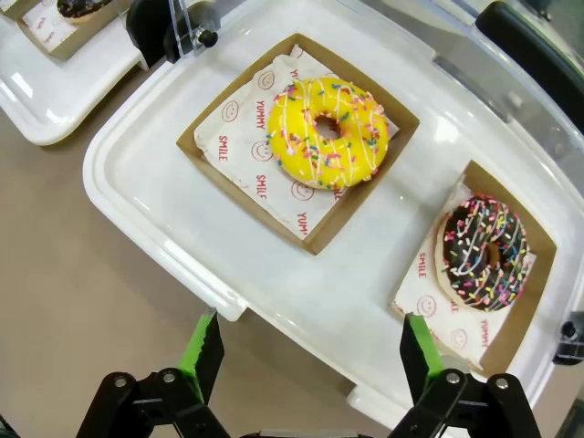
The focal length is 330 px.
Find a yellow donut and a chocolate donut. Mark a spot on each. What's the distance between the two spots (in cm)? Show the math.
Yellow donut: pixel (323, 163), depth: about 22.7 cm
Chocolate donut: pixel (481, 244), depth: about 22.5 cm
Offset in the image plane: about 13.6 cm
Depth offset = 22.7 - 22.5 = 0.2 cm
Total distance = sqrt(offset in the image plane^2 + depth offset^2) = sqrt(13.6^2 + 0.2^2) = 13.6 cm
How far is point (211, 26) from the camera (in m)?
0.228
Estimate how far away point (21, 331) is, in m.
0.217
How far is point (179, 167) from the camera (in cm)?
24.8
